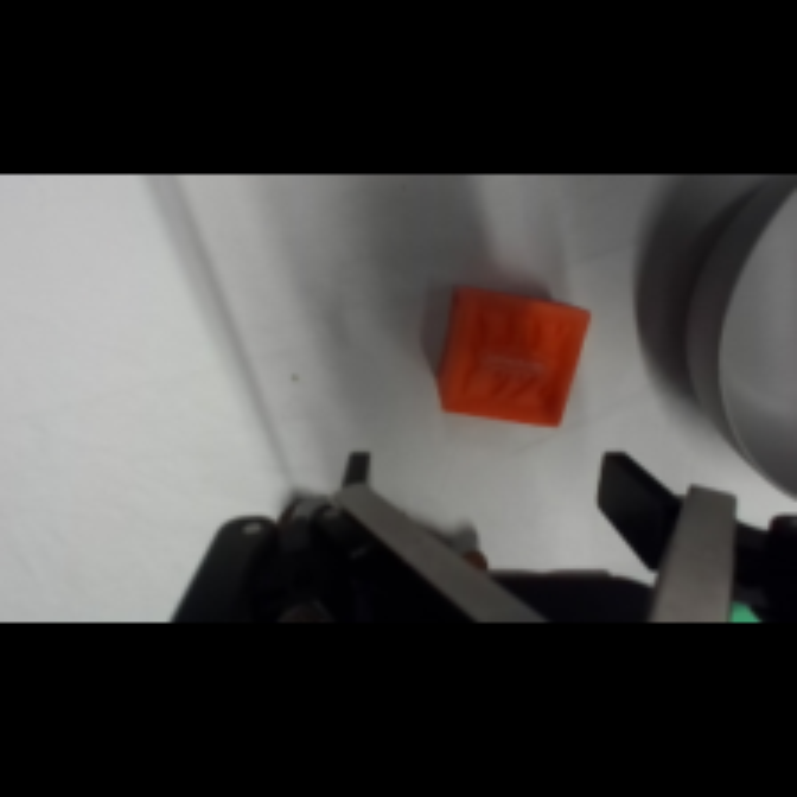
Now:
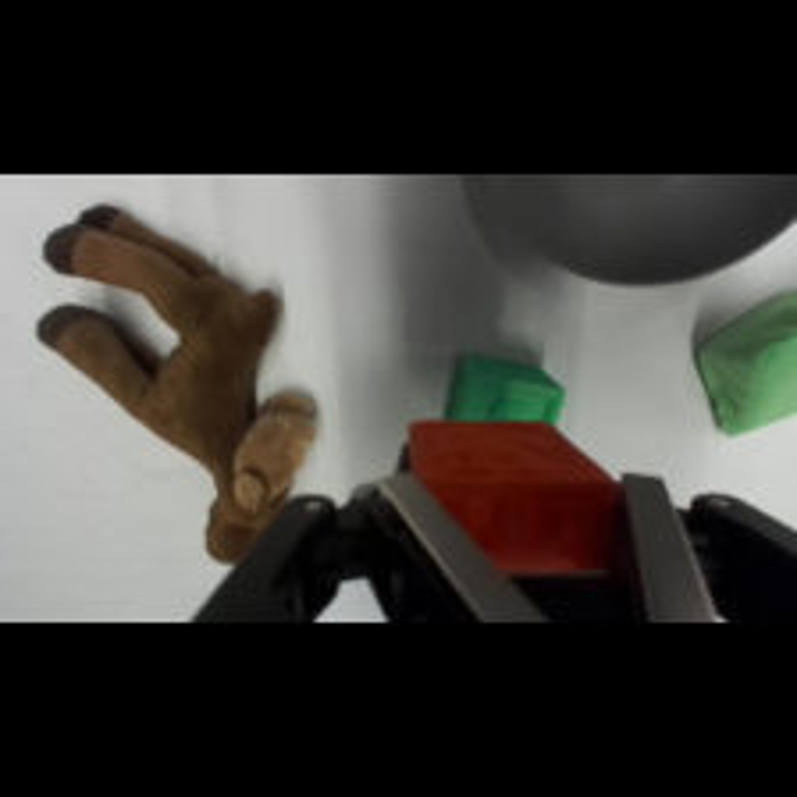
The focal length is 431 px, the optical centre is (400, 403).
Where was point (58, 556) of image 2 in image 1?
out of view
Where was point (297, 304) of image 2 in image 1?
[491, 540]
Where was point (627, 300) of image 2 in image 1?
out of view
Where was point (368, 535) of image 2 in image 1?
on the gripper
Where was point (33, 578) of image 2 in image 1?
out of view
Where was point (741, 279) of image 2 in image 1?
out of view
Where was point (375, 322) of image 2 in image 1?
[575, 539]
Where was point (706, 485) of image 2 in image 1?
out of view
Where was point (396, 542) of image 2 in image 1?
on the gripper
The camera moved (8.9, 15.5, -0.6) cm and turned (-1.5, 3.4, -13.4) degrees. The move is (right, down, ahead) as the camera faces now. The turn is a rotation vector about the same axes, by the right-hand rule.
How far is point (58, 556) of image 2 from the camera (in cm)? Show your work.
Same point in image 1: out of view, so can't triangulate
Depth by eye: about 35.3 cm
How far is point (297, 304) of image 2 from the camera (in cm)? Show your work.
Same point in image 1: (491, 540)
Lens distortion: small
Corrected for the turn = (491, 540) rotated by (1.5, -3.4, 13.4) degrees = (432, 541)
Disparity in y = 541 - 304 = 237 px
Pixels from centre = 541 - 403 = 138 px
Depth = (focal length * move down - pixels from centre * move ahead) / disparity = (431 * 15.5 - 138 * (-0.6)) / 237 = (6680.5 - (-82.8)) / 237 = 6763.3 / 237 = 28.5 cm
